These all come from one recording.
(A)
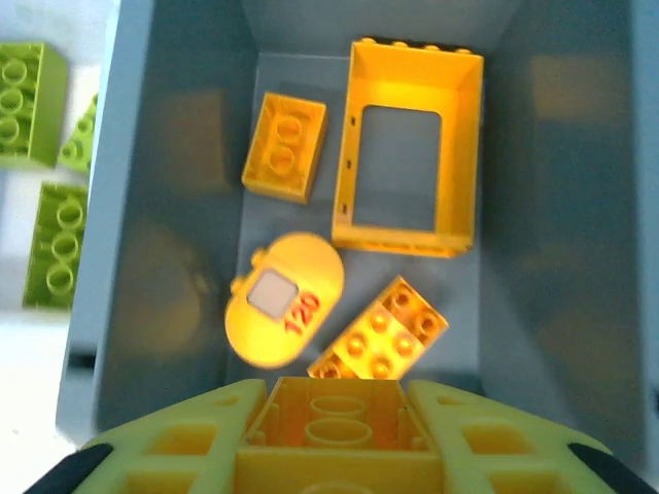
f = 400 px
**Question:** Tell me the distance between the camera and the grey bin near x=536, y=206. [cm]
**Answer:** 15.9

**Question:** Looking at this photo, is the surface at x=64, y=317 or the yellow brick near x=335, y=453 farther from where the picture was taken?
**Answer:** surface at x=64, y=317

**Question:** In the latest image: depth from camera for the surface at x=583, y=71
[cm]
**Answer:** 13.2

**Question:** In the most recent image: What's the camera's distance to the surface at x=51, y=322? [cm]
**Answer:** 17.8

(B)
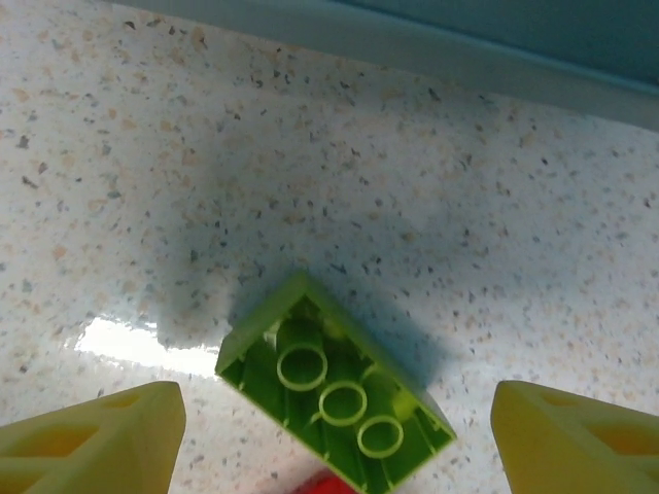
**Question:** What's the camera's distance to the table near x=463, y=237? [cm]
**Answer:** 12.4

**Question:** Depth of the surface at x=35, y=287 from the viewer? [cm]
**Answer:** 11.1

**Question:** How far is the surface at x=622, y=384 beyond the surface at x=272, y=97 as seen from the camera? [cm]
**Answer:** 4.0

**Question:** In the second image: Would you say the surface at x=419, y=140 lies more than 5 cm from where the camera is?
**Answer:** yes

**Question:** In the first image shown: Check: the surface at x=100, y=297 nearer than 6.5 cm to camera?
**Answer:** no

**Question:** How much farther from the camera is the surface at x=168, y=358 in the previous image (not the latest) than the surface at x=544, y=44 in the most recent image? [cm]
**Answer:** 7.2

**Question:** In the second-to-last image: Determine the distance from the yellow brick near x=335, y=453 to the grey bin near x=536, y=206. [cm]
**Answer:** 13.5

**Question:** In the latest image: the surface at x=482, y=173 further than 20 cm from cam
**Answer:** no

